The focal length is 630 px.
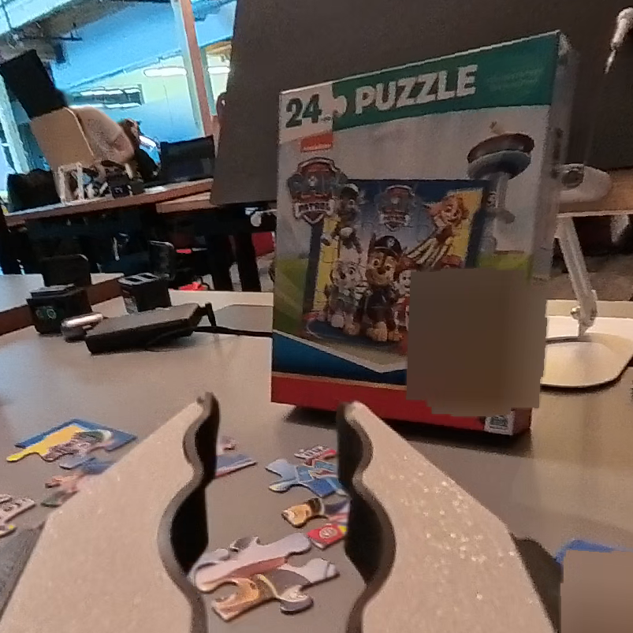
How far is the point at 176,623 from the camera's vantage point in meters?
0.07

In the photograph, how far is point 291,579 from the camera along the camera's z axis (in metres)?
0.28

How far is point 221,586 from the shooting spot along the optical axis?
279mm

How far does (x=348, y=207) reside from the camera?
17.33 inches

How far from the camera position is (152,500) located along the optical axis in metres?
0.09

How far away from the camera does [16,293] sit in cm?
108.6

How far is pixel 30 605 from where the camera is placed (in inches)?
2.87

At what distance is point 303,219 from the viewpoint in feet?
1.51
